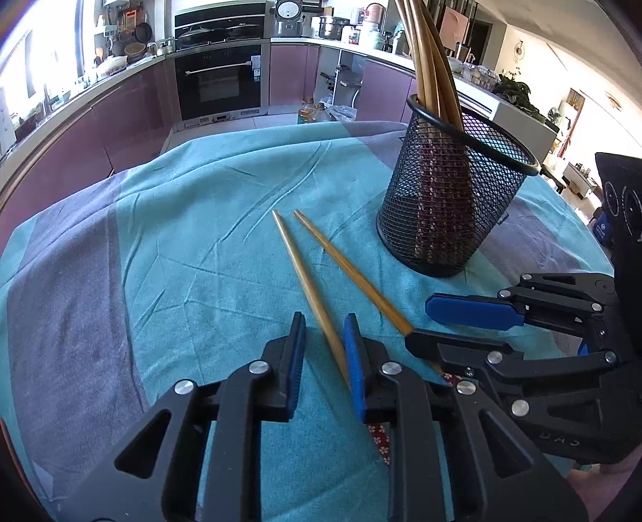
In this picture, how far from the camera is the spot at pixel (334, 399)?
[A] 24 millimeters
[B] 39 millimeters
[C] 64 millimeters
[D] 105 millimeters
D
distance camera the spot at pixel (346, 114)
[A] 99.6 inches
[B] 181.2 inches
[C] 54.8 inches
C
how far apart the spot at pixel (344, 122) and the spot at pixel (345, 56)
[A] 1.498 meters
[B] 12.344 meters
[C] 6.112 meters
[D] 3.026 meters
A
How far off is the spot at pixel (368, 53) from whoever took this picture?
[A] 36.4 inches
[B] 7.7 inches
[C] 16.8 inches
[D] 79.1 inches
A
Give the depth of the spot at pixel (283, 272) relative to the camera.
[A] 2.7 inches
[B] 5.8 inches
B
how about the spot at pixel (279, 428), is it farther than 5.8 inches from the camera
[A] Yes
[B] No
B
